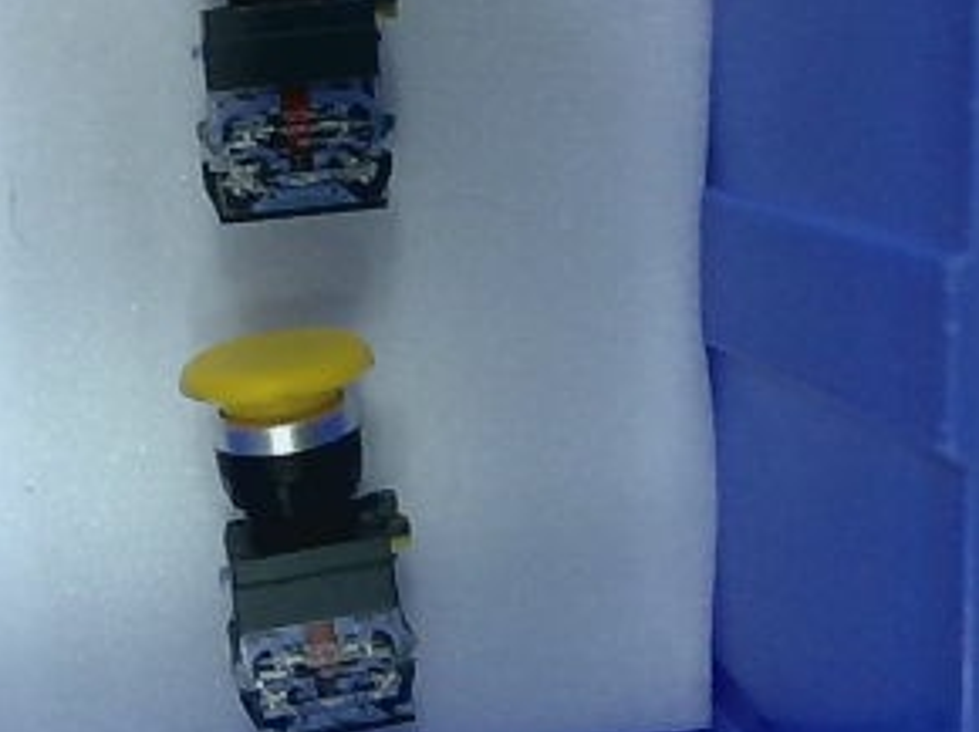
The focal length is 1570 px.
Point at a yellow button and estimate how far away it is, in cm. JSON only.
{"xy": [271, 379], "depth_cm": 29.8}
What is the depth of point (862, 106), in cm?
25.2
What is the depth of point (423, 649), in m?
0.343
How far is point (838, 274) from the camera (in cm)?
26.1
